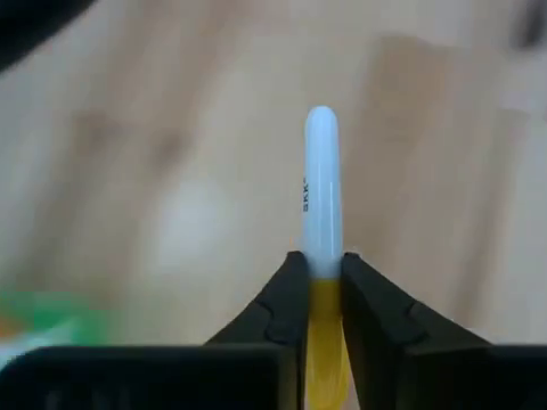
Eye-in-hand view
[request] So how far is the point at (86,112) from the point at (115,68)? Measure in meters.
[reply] ~0.033 meters.
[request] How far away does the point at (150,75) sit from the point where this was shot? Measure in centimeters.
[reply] ~23.4 centimeters.
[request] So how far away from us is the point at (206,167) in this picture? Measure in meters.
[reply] ~0.222 meters.
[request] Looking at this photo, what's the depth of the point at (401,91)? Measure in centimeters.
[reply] ~22.3 centimeters.
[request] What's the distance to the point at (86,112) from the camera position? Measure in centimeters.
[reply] ~23.2 centimeters.
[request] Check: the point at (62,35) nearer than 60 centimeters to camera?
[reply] Yes.
